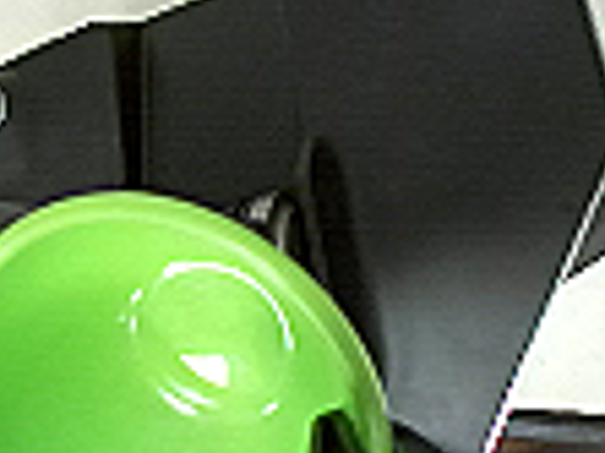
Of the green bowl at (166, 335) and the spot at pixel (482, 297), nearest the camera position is the green bowl at (166, 335).
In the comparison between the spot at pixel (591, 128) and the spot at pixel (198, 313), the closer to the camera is the spot at pixel (198, 313).
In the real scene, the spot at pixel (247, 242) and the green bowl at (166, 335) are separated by 6.1 cm, point to point.
